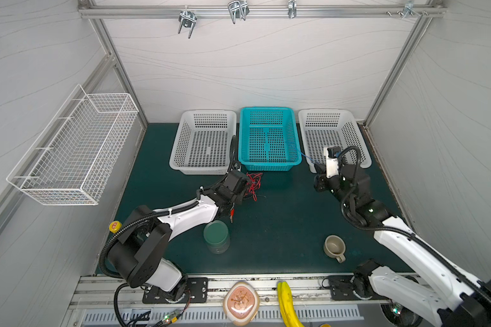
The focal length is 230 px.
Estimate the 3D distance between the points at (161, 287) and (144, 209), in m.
0.266
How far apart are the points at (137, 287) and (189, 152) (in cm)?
71.2
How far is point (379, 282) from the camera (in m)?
0.615
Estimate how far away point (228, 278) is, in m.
0.786
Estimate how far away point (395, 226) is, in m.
0.532
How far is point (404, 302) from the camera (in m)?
0.558
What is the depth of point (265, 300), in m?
0.740
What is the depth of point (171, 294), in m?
0.647
